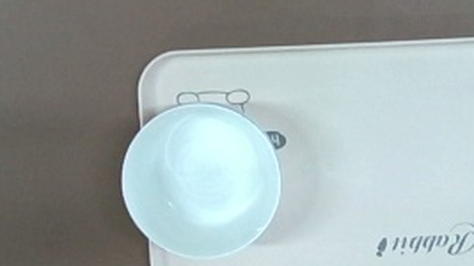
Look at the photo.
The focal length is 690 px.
Find the distance between the cream tray and the camera. Tell me briefly.
Answer:
Maybe 56.8 centimeters.
Find the distance between the white bowl and the camera. Tell me briefly.
Answer:
Maybe 55.5 centimeters.
Width across the white bowl, please. Tell me briefly.
Answer:
12.0 centimeters wide.
